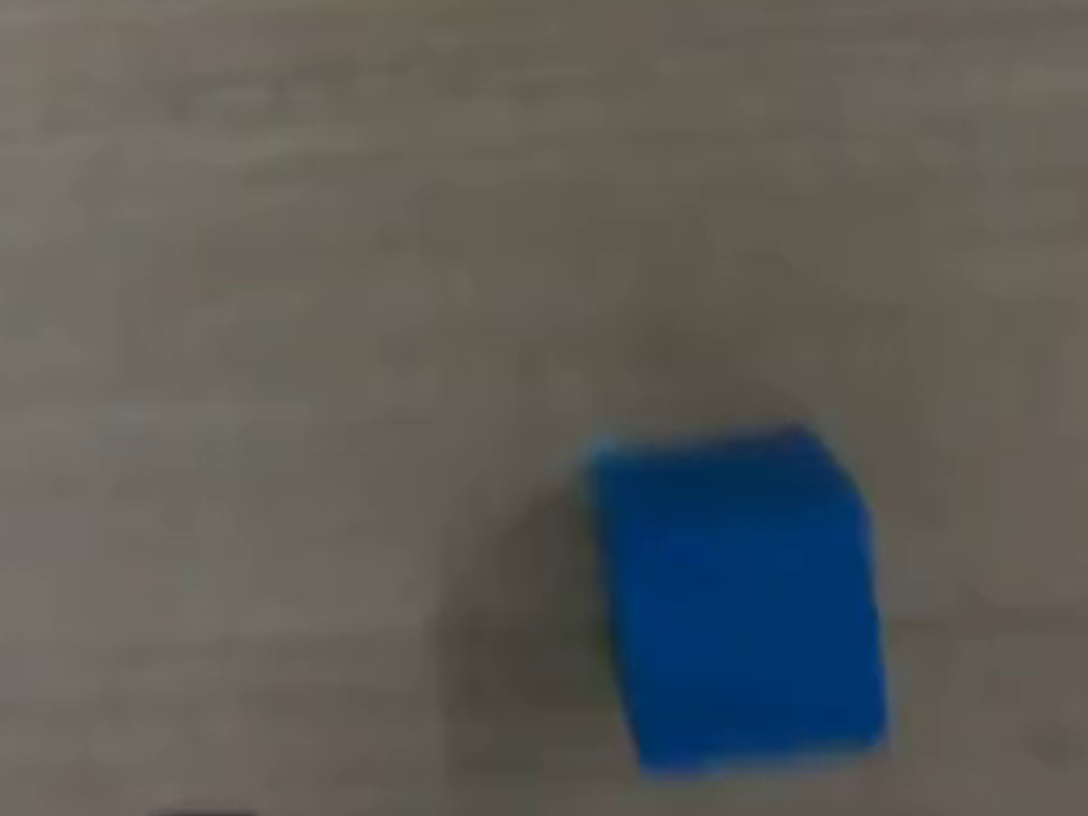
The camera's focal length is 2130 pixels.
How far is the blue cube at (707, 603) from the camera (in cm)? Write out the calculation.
Actual size ≈ 2.6 cm
Endpoints: (612, 616), (868, 581)
Size in pixels = √((868 - 612)² + (616 - 581)²) = 258 px
Depth = focal length × actual size / size in pixels = 2130 × 2.6 / 258 = 21.5 cm
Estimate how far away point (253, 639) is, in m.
0.239
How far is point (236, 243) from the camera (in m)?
0.237
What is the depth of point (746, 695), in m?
0.212
